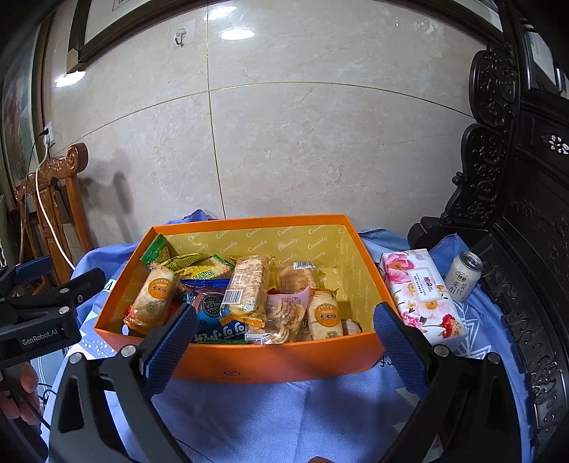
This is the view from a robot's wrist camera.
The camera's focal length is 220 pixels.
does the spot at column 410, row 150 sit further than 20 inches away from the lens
No.
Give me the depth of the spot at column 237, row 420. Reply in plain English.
The image puts the spot at column 237, row 420 at a depth of 7.7 inches.
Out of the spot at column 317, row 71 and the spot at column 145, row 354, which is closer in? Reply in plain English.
Looking at the spot at column 317, row 71 and the spot at column 145, row 354, what sits nearer the lens is the spot at column 145, row 354.
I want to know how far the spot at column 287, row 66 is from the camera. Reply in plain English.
Seen from the camera, the spot at column 287, row 66 lies at a depth of 10.9 inches.
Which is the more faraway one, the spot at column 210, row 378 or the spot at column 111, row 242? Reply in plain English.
In terms of distance to the camera, between the spot at column 210, row 378 and the spot at column 111, row 242 the larger belongs to the spot at column 111, row 242.
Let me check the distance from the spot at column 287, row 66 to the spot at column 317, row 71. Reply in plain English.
The actual distance between the spot at column 287, row 66 and the spot at column 317, row 71 is close to 2.0 inches.
